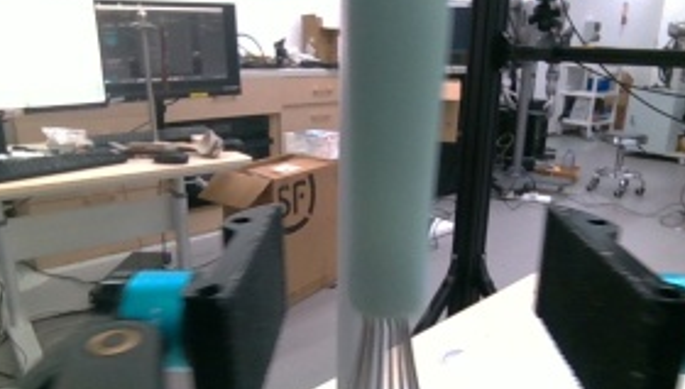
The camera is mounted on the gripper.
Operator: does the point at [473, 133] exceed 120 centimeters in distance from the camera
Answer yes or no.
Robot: yes
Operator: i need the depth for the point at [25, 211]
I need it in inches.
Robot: Estimated at 71 inches.
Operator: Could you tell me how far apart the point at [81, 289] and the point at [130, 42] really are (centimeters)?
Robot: Roughly 108 centimeters.
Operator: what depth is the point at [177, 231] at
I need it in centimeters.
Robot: That's 204 centimeters.
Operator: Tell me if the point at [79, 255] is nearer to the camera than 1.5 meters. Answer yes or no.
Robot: no
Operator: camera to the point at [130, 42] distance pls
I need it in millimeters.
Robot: Close to 1724 millimeters.
